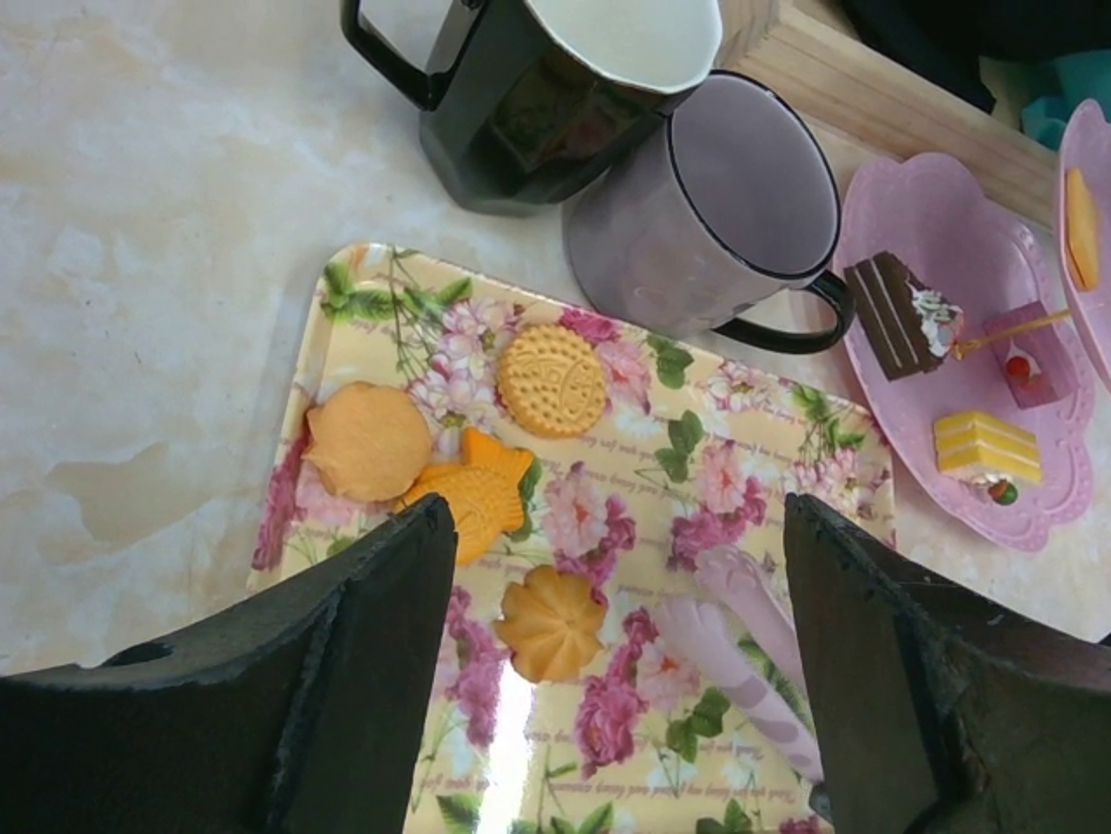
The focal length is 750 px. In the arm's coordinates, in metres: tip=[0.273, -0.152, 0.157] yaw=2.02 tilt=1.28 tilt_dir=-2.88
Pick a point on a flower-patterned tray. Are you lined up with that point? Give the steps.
Flower-patterned tray: at (624, 751)
Going straight down, the gripper lands at: (410, 594)
Error right in the picture ≈ 0.089 m
Error up in the picture ≈ -0.054 m
Picture right, in the arm's axes = (cos(yaw), sin(yaw)) = (cos(2.02), sin(2.02)) = (-0.434, 0.901)
Picture up, in the arm's axes = (-sin(yaw), cos(yaw)) = (-0.901, -0.434)
Move = error right × picture right + error up × picture up = 0.089 × (-0.434, 0.901) + (-0.054) × (-0.901, -0.434) = (0.010, 0.104) m
Target = tip + move = (0.273, -0.152) + (0.010, 0.104) = (0.283, -0.048) m
Distance to move = √(0.010² + 0.104²) = 0.104 m
Lined up (within 0.02 m)? 0.104 ≥ 0.02, so no
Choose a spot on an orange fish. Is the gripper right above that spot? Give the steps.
Orange fish: at (474, 485)
Going straight down, the gripper lands at: (410, 594)
Error right in the picture ≈ 0.015 m
Error up in the picture ≈ 0.037 m
Picture right, in the arm's axes = (cos(yaw), sin(yaw)) = (cos(2.02), sin(2.02)) = (-0.434, 0.901)
Picture up, in the arm's axes = (-sin(yaw), cos(yaw)) = (-0.901, -0.434)
Move = error right × picture right + error up × picture up = 0.015 × (-0.434, 0.901) + 0.037 × (-0.901, -0.434) = (-0.040, -0.003) m
Target = tip + move = (0.273, -0.152) + (-0.040, -0.003) = (0.233, -0.155) m
Distance to move = √((-0.040)² + (-0.003)²) = 0.040 m
Lined up (within 0.02 m)? 0.040 ≥ 0.02, so no
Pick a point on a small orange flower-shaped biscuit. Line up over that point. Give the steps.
Small orange flower-shaped biscuit: at (552, 621)
Going straight down, the gripper lands at: (410, 594)
Error right in the picture ≈ 0.050 m
Error up in the picture ≈ -0.007 m
Picture right, in the arm's axes = (cos(yaw), sin(yaw)) = (cos(2.02), sin(2.02)) = (-0.434, 0.901)
Picture up, in the arm's axes = (-sin(yaw), cos(yaw)) = (-0.901, -0.434)
Move = error right × picture right + error up × picture up = 0.050 × (-0.434, 0.901) + (-0.007) × (-0.901, -0.434) = (-0.015, 0.048) m
Target = tip + move = (0.273, -0.152) + (-0.015, 0.048) = (0.258, -0.104) m
Distance to move = √((-0.015)² + 0.048²) = 0.050 m
Lined up before moving (within 0.02 m)? 0.050 ≥ 0.02, so no
